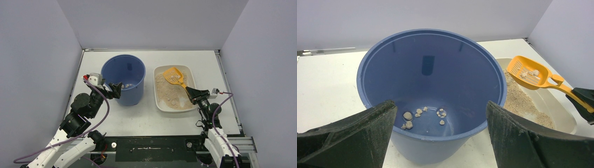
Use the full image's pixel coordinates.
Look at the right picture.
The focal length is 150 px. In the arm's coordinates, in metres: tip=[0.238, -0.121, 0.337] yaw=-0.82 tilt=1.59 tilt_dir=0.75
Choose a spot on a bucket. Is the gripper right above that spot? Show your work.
Bucket: pixel (430, 77)
Where the gripper would land: (427, 153)
Gap right in the image ~ -0.007 m
Gap up in the image ~ 0.213 m
Image right, in the arm's axes = (cos(yaw), sin(yaw)) = (cos(-0.82), sin(-0.82)) = (0.682, -0.731)
Image up, in the arm's axes = (-sin(yaw), cos(yaw)) = (0.731, 0.682)
Move = gap right * image right + gap up * image up = -0.007 * (0.682, -0.731) + 0.213 * (0.731, 0.682) = (0.151, 0.150) m
Target = tip + move = (0.238, -0.121) + (0.151, 0.150) = (0.389, 0.029) m
Distance to move = sqrt(0.151**2 + 0.150**2) = 0.213 m
Lined up (within 0.02 m)? 0.213 >= 0.02, so no
